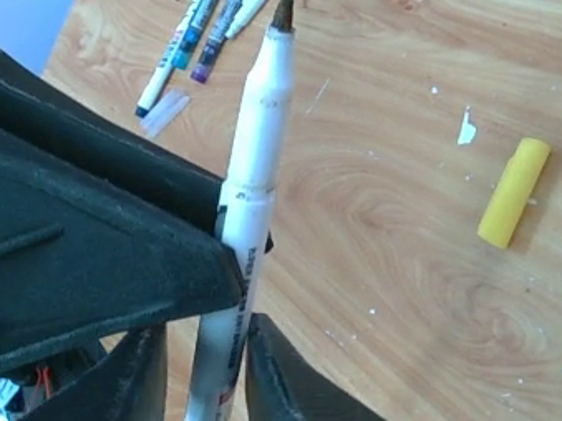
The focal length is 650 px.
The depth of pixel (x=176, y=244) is 0.114 meters.
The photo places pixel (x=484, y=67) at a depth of 0.285 meters.
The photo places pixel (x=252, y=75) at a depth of 0.107 meters.
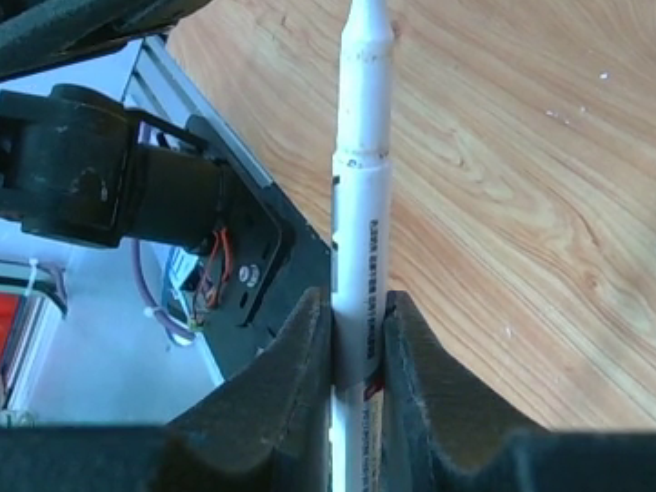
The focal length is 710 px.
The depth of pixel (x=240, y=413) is 0.086 meters.
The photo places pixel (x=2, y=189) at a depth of 0.386 meters.
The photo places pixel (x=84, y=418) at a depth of 0.656 meters.
